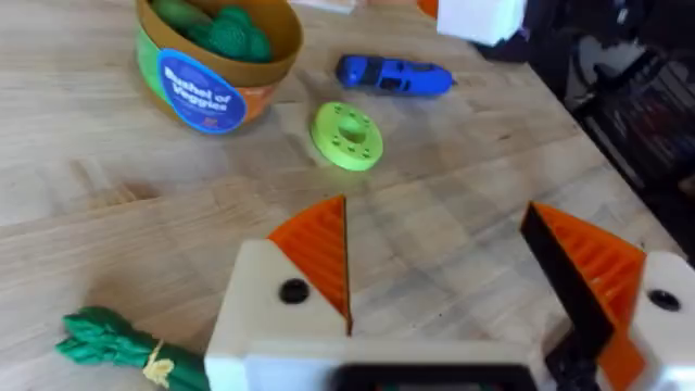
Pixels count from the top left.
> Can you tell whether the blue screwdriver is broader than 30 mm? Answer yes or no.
Yes.
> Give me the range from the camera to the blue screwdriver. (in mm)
531 mm.
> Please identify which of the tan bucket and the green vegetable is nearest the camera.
The green vegetable.
